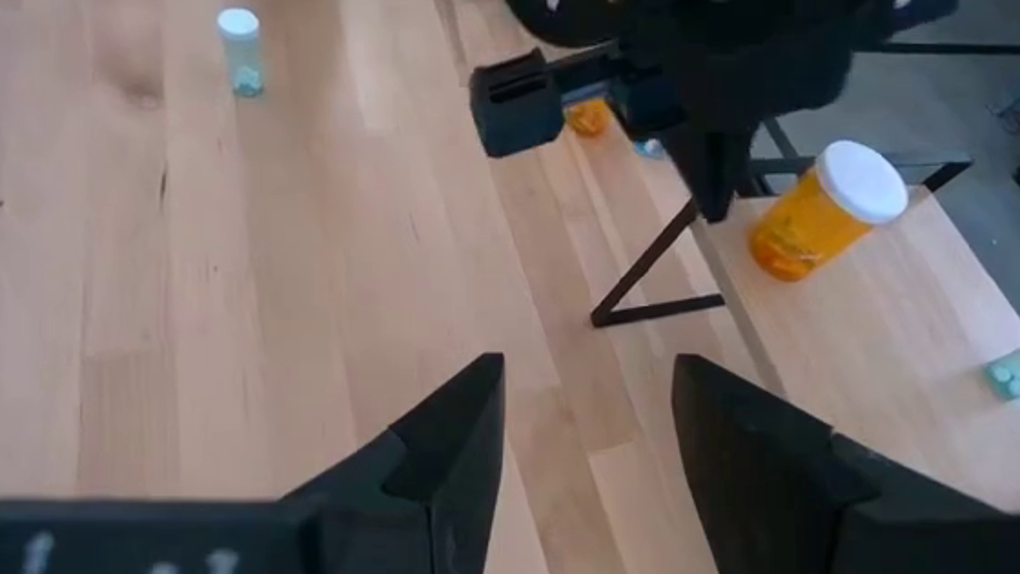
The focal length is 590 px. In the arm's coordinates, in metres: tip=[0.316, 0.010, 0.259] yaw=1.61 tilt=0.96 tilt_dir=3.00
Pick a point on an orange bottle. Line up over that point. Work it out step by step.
Orange bottle: at (846, 199)
Going straight down, the gripper lands at: (431, 571)
Gap right in the picture ≈ 0.152 m
Gap up in the picture ≈ 0.134 m
Picture right, in the arm's axes = (cos(yaw), sin(yaw)) = (cos(1.61), sin(1.61)) = (-0.039, 0.999)
Picture up, in the arm's axes = (-sin(yaw), cos(yaw)) = (-0.999, -0.039)
Move = gap right · picture right + gap up · picture up = 0.152 · (-0.039, 0.999) + 0.134 · (-0.999, -0.039) = (-0.140, 0.147) m
New position = tip + move = (0.316, 0.010) + (-0.140, 0.147) = (0.176, 0.157) m
Distance to move = √((-0.140)² + 0.147²) = 0.203 m
Lined up to begin with (within 0.02 m)? 0.203 ≥ 0.02, so no
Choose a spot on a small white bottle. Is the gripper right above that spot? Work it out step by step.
Small white bottle: at (237, 26)
Going straight down, the gripper lands at: (431, 571)
Gap right in the picture ≈ -0.179 m
Gap up in the picture ≈ 0.333 m
Picture right, in the arm's axes = (cos(yaw), sin(yaw)) = (cos(1.61), sin(1.61)) = (-0.039, 0.999)
Picture up, in the arm's axes = (-sin(yaw), cos(yaw)) = (-0.999, -0.039)
Move = gap right · picture right + gap up · picture up = -0.179 · (-0.039, 0.999) + 0.333 · (-0.999, -0.039) = (-0.326, -0.192) m
New position = tip + move = (0.316, 0.010) + (-0.326, -0.192) = (-0.010, -0.182) m
Distance to move = √((-0.326)² + (-0.192)²) = 0.378 m
Lined up (within 0.02 m)? 0.378 ≥ 0.02, so no
